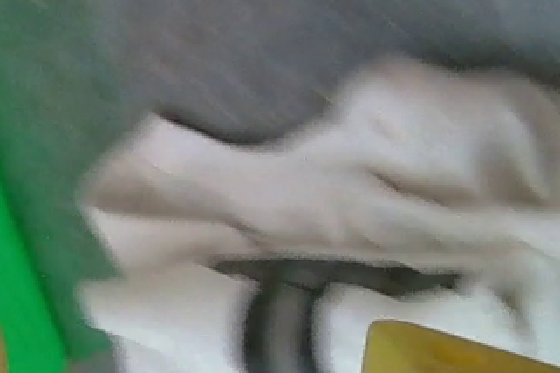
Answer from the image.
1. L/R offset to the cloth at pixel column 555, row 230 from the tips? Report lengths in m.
0.076 m right
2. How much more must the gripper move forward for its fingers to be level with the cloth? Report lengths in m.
0.044 m
